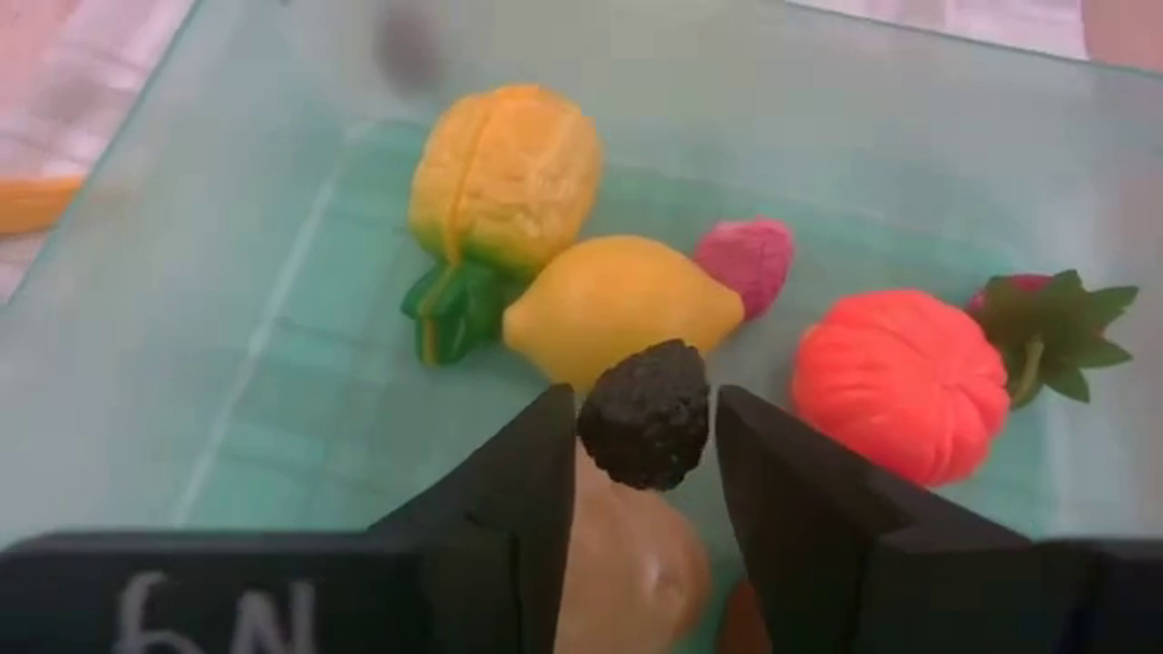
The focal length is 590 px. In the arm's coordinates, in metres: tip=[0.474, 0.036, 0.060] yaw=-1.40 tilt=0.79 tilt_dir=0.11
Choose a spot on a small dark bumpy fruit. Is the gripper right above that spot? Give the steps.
Small dark bumpy fruit: pixel (644, 415)
Going straight down, the gripper lands at: (636, 422)
Offset right in the picture ≈ 0.000 m
Offset up in the picture ≈ 0.000 m
Picture right, in the arm's axes = (cos(yaw), sin(yaw)) = (cos(-1.40), sin(-1.40)) = (0.170, -0.985)
Picture up, in the arm's axes = (-sin(yaw), cos(yaw)) = (0.985, 0.170)
Move = offset right × picture right + offset up × picture up = 0.000 × (0.170, -0.985) + 0.000 × (0.985, 0.170) = (0.000, 0.000) m
Target = tip + move = (0.474, 0.036) + (0.000, 0.000) = (0.474, 0.036) m
Distance to move = √(0.000² + 0.000²) = 0.000 m
Lined up (within 0.02 m)? 0.000 < 0.02, so yes
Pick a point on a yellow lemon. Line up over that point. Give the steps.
Yellow lemon: pixel (622, 309)
Going straight down, the gripper lands at: (636, 422)
Offset right in the picture ≈ 0.001 m
Offset up in the picture ≈ 0.034 m
Picture right, in the arm's axes = (cos(yaw), sin(yaw)) = (cos(-1.40), sin(-1.40)) = (0.170, -0.985)
Picture up, in the arm's axes = (-sin(yaw), cos(yaw)) = (0.985, 0.170)
Move = offset right × picture right + offset up × picture up = 0.001 × (0.170, -0.985) + 0.034 × (0.985, 0.170) = (0.034, 0.005) m
Target = tip + move = (0.474, 0.036) + (0.034, 0.005) = (0.508, 0.041) m
Distance to move = √(0.034² + 0.005²) = 0.034 m
Lined up to begin with (within 0.02 m)? 0.034 ≥ 0.02, so no
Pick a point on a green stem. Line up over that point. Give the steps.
Green stem: pixel (1031, 371)
Going straight down, the gripper lands at: (636, 422)
Offset right in the picture ≈ 0.109 m
Offset up in the picture ≈ 0.023 m
Picture right, in the arm's axes = (cos(yaw), sin(yaw)) = (cos(-1.40), sin(-1.40)) = (0.170, -0.985)
Picture up, in the arm's axes = (-sin(yaw), cos(yaw)) = (0.985, 0.170)
Move = offset right × picture right + offset up × picture up = 0.109 × (0.170, -0.985) + 0.023 × (0.985, 0.170) = (0.041, -0.103) m
Target = tip + move = (0.474, 0.036) + (0.041, -0.103) = (0.515, -0.067) m
Distance to move = √(0.041² + (-0.103)²) = 0.111 m
Lined up to begin with (within 0.02 m)? 0.111 ≥ 0.02, so no
